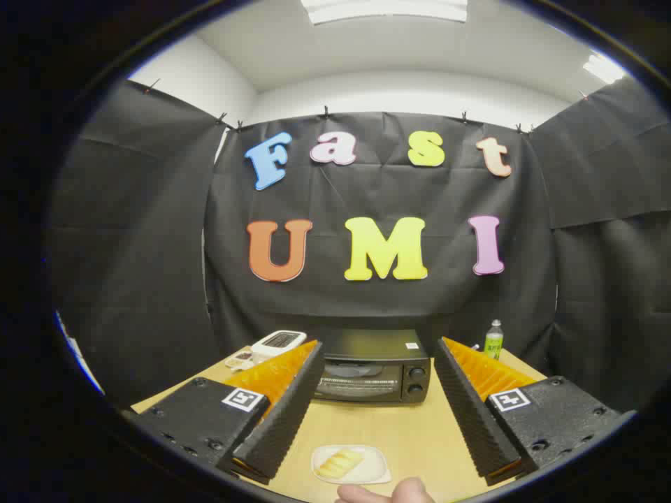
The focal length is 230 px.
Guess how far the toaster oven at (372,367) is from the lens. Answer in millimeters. About 451 mm
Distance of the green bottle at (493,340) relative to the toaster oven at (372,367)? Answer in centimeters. About 41.8 cm
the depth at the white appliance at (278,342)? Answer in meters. About 0.647 m
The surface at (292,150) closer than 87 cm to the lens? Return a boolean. False
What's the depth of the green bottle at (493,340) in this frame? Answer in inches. About 21.2 in
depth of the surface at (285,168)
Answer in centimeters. About 113.3 cm
